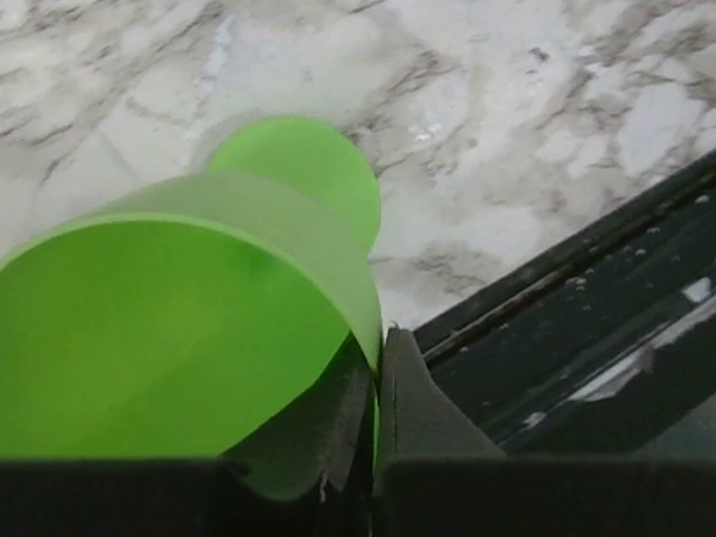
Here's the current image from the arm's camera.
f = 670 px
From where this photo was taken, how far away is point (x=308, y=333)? 19.3 cm.
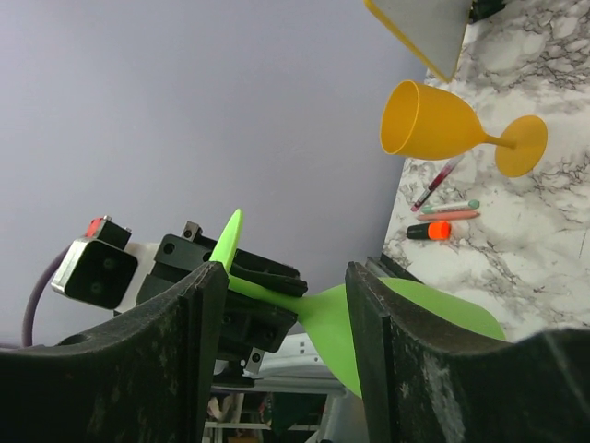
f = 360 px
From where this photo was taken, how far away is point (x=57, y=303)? 66.7 cm.
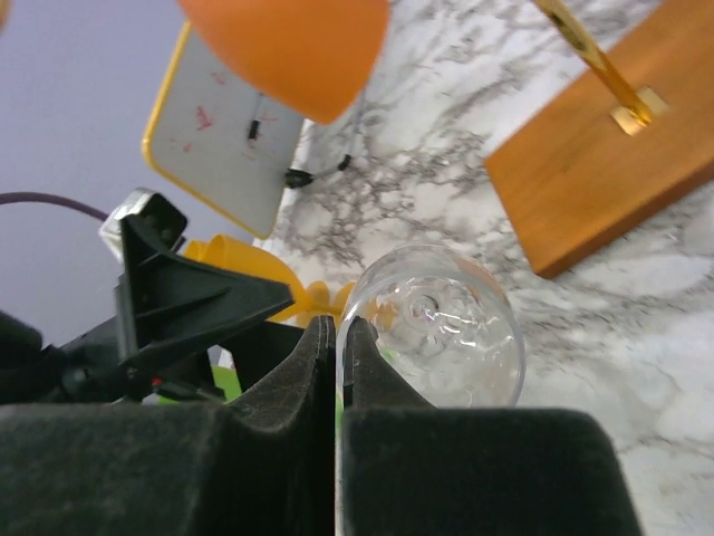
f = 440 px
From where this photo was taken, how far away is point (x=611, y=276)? 27.8 cm.
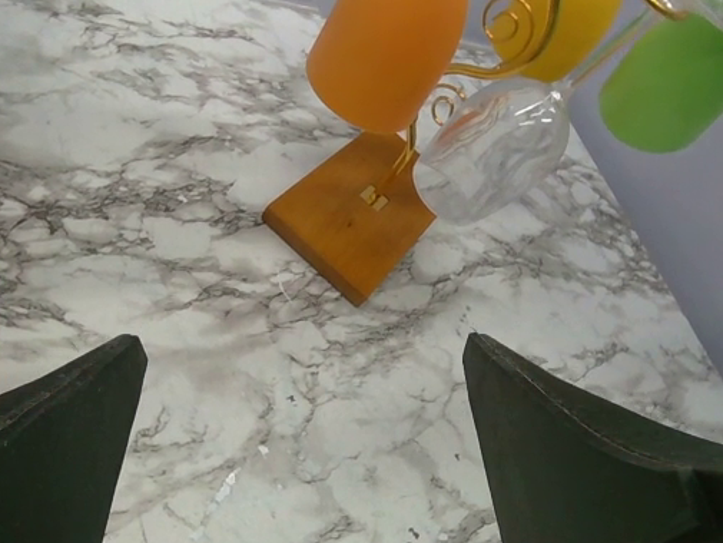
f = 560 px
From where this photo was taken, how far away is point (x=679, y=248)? 79.5 cm.
